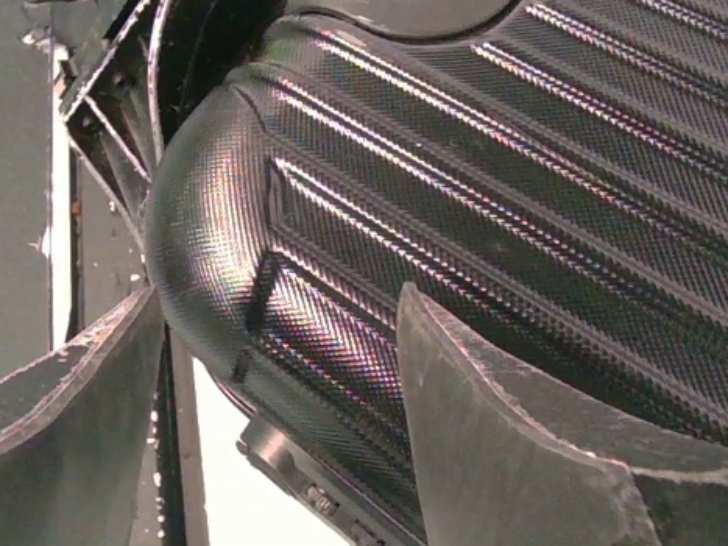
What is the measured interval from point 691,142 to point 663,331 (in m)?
0.049

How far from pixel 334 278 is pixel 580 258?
58 millimetres

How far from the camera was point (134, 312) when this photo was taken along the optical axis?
122 mm

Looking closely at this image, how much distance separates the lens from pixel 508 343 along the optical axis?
0.520 ft

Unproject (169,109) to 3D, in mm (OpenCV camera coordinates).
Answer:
(-79, -66, 261)

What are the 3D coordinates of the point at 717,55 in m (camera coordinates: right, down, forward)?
(0.090, -0.056, 0.180)

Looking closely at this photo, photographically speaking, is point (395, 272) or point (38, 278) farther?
point (38, 278)

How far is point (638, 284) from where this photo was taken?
16.0cm

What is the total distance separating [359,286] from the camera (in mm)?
165

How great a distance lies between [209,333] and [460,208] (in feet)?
0.238

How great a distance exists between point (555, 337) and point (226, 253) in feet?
0.269

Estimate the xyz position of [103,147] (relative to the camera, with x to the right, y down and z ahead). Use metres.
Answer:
(-0.118, -0.057, 0.291)

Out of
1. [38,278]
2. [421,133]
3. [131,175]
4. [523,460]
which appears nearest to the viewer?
[523,460]

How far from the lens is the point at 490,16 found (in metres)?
0.189

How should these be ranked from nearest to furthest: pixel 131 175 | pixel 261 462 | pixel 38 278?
pixel 261 462, pixel 131 175, pixel 38 278

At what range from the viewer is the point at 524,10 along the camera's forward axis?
18.8cm

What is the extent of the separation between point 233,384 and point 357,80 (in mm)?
91

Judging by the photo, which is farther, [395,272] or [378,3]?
[378,3]

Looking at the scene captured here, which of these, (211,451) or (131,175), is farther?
(211,451)

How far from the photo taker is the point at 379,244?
16.8 centimetres

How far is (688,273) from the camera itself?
160mm

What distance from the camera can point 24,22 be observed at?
459 mm

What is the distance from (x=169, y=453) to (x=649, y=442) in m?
0.325
